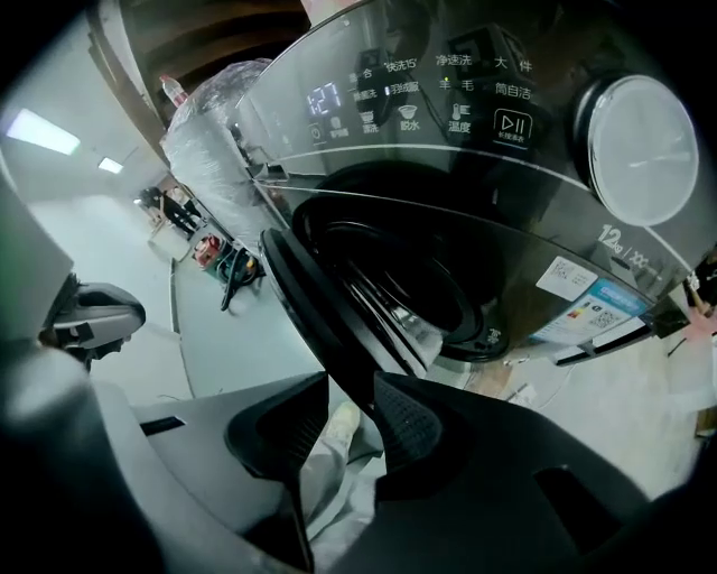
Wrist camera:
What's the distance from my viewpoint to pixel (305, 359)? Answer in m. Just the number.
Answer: 0.848
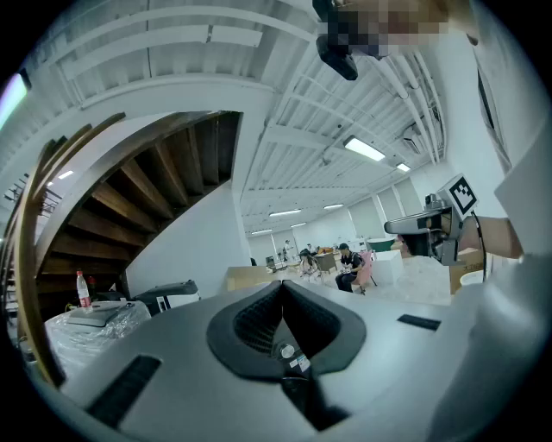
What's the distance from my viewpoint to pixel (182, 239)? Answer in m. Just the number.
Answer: 1.515
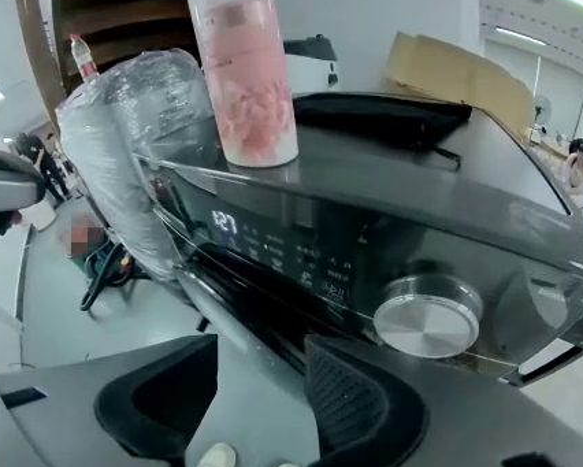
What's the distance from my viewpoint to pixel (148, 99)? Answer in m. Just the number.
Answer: 0.488
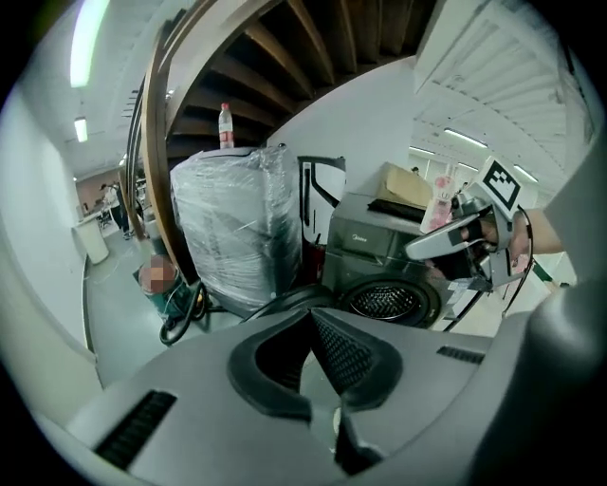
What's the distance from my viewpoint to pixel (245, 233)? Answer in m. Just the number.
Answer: 0.617
